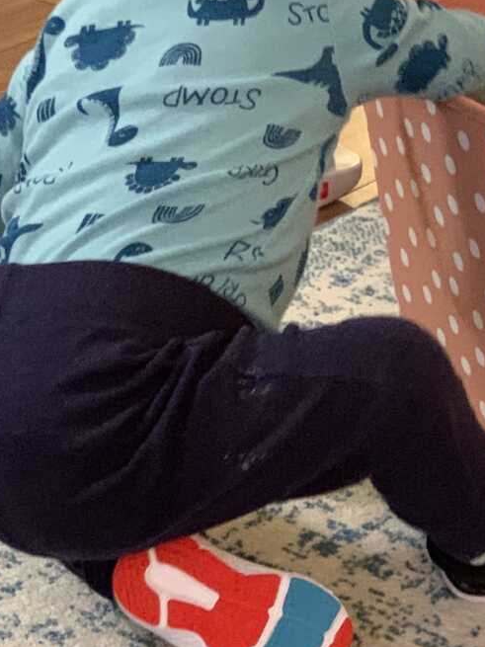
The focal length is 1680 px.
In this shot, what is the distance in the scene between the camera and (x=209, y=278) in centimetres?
96

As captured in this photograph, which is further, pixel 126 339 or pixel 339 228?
pixel 339 228

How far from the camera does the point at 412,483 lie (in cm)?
98

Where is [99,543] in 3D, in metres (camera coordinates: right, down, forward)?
(-0.08, 0.13, 0.97)

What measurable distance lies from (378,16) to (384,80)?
0.04 meters

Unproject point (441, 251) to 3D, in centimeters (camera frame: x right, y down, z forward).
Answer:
(14, -5, 116)

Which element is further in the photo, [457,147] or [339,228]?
[339,228]

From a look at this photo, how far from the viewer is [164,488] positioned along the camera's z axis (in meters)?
0.95

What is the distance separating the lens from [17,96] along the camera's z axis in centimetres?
102

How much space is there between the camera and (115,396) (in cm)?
92

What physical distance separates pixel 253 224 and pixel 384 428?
0.46ft

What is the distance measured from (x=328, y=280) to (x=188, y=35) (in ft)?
1.57

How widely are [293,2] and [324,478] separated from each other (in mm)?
275

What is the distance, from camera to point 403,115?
113 centimetres

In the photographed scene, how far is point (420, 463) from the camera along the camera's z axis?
969mm

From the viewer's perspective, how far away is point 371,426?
94 cm

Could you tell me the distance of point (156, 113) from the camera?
945 millimetres

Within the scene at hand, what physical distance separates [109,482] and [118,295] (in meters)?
0.10

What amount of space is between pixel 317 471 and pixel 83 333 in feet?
0.51

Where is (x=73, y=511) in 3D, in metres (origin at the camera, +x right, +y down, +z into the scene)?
(-0.09, 0.11, 0.95)

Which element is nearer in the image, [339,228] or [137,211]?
[137,211]
